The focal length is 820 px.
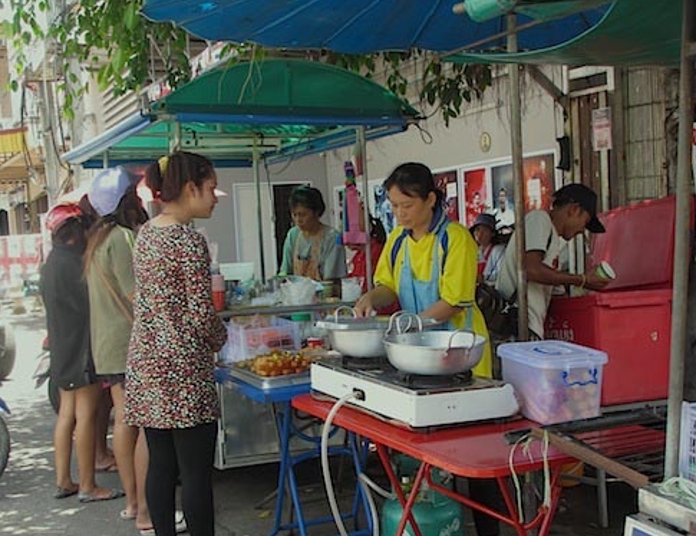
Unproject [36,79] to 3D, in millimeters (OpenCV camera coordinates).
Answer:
(-5694, -3441, 15072)

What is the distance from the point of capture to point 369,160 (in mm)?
11226

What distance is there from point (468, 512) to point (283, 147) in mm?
3881

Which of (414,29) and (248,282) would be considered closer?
(414,29)

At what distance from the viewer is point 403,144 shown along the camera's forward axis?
1051 cm

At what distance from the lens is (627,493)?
480 cm

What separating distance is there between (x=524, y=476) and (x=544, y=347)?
3.60ft

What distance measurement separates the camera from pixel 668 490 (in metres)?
2.03

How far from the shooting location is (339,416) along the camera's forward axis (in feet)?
9.75

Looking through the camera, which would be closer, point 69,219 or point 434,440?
point 434,440

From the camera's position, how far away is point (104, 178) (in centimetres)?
452

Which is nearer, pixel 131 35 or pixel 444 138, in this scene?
pixel 131 35

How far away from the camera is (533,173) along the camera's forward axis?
8.07m

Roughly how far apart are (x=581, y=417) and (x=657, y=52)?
1.51 m

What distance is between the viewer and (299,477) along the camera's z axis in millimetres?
5317

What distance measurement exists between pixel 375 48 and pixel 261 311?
69.1 inches

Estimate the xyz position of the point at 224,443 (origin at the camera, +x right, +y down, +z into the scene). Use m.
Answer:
(-0.72, 1.02, 4.77)

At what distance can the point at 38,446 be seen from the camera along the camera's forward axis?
6722 mm

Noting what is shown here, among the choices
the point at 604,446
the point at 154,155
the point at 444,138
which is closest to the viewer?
the point at 604,446

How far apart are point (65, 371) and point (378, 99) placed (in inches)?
100

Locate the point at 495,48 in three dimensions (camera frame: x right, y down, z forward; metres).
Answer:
(0.98, -1.46, 5.37)

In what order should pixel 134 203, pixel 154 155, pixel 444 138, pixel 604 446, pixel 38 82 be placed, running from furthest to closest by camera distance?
pixel 38 82, pixel 444 138, pixel 154 155, pixel 134 203, pixel 604 446

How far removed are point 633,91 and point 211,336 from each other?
4.72m
